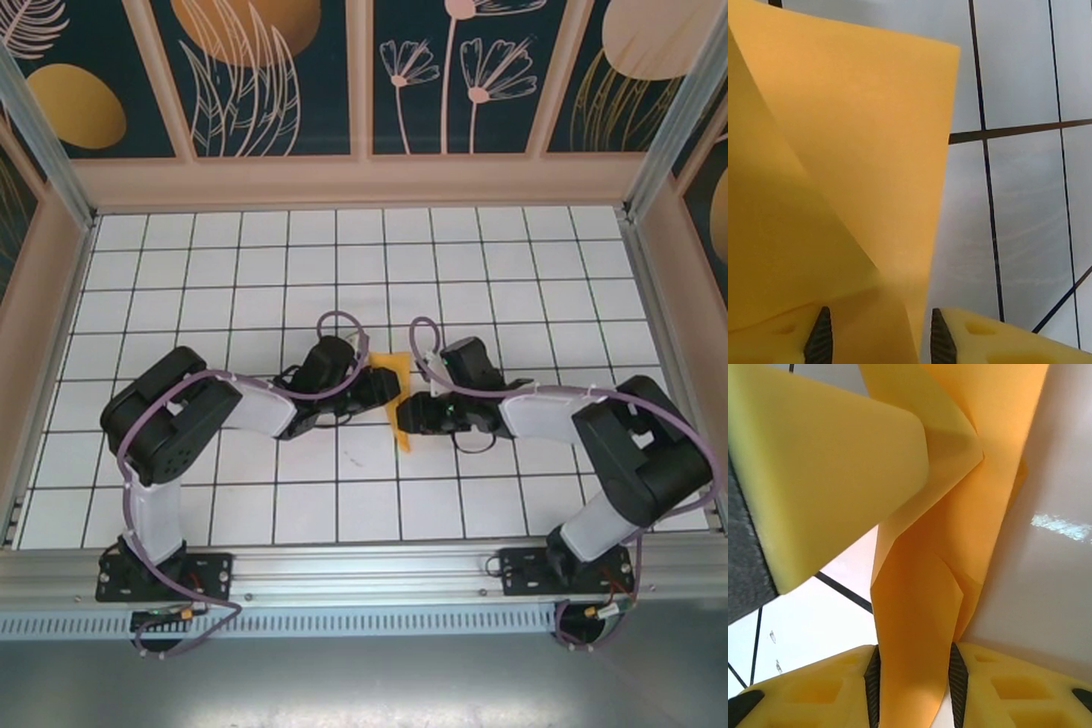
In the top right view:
<question>I need the distance from the fingertips to the paper near <814, 150>. [cm] A rough figure will do. Answer in JSON.</question>
<answer>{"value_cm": 4}</answer>
